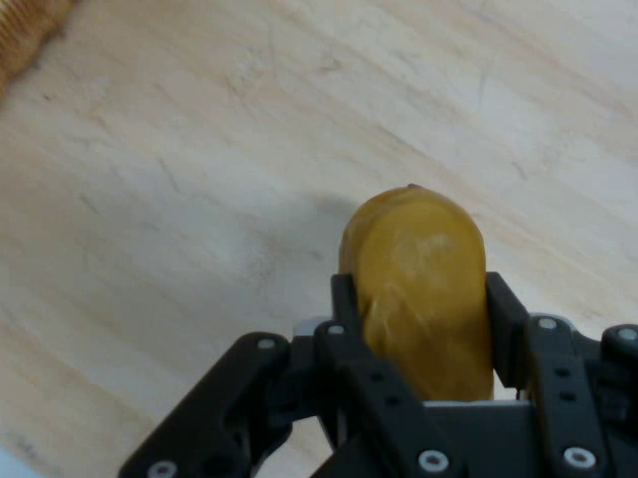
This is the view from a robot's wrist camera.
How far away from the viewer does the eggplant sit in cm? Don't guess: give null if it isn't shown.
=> null
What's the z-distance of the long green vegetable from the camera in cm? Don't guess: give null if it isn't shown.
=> null
From this vantage point, how far off is the vegetable in cm? Don't guess: give null if it isn't shown.
=> 17.1 centimetres
